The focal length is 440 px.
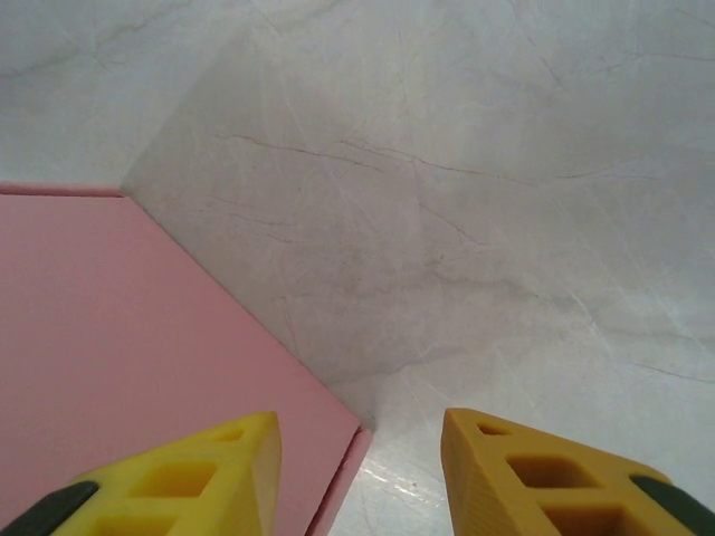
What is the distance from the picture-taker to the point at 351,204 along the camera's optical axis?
173 mm

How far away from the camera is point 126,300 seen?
0.15 metres

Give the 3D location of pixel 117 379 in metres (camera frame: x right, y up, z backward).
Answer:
(-0.066, -0.031, -0.122)

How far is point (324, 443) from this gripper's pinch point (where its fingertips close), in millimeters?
71

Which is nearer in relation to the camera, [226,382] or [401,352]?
[226,382]

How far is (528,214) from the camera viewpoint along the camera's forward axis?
15.9 centimetres

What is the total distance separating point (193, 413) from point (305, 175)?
0.319ft

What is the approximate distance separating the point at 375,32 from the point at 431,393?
141mm

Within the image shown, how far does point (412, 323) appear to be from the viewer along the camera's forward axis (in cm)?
17.3

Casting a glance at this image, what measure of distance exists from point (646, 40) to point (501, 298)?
9.9 cm

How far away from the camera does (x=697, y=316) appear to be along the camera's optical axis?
0.494 feet

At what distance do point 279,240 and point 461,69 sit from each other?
3.76 inches

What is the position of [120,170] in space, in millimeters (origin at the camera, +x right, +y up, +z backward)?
(-104, 44, -195)

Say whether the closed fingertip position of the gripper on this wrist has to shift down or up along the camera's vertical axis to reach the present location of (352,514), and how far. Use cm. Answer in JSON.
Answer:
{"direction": "down", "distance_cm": 7.0}

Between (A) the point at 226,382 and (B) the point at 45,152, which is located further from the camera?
(B) the point at 45,152

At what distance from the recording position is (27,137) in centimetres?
20.4

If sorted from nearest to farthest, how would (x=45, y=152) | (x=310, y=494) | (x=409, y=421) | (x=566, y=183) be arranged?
(x=310, y=494) → (x=566, y=183) → (x=409, y=421) → (x=45, y=152)

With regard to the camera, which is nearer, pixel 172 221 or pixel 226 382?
pixel 226 382

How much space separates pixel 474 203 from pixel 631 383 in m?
0.09

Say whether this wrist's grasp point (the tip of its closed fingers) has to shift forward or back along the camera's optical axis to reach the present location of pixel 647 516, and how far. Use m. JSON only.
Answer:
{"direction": "back", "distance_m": 0.039}

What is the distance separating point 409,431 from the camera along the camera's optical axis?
0.583 ft

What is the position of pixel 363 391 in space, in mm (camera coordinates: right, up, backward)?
(5, -50, -180)

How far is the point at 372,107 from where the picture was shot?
168mm

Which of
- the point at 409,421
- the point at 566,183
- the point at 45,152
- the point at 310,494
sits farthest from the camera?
the point at 45,152

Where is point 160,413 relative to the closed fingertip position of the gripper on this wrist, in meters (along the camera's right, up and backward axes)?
(-0.056, -0.006, -0.030)

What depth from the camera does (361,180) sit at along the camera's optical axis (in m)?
0.17

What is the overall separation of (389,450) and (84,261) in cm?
13.5
